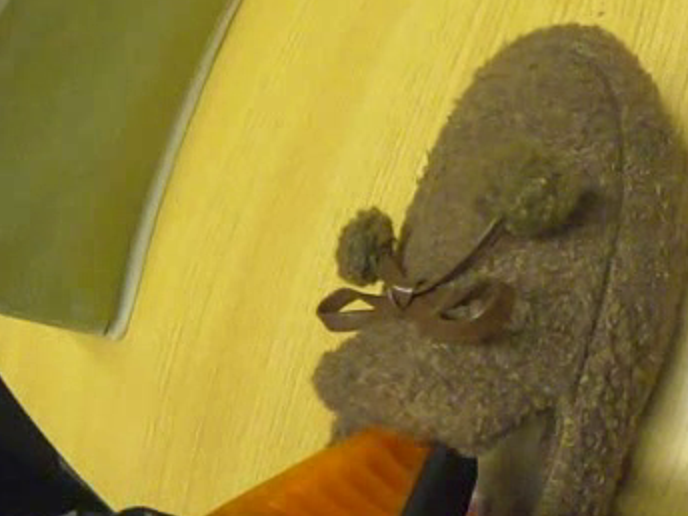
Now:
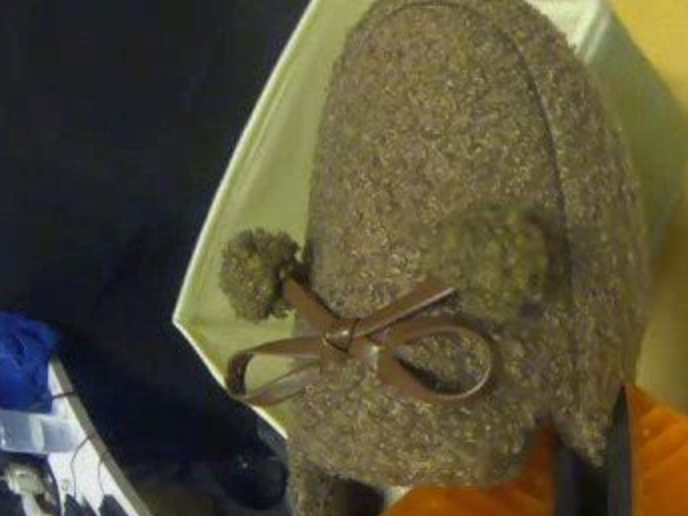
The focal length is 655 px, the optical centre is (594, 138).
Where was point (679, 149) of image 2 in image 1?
out of view
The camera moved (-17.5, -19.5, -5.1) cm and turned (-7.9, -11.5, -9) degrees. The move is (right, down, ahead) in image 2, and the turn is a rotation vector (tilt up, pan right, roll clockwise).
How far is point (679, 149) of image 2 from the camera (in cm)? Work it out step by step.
In image 1: out of view, so can't triangulate
Depth by eye ~ 37.8 cm
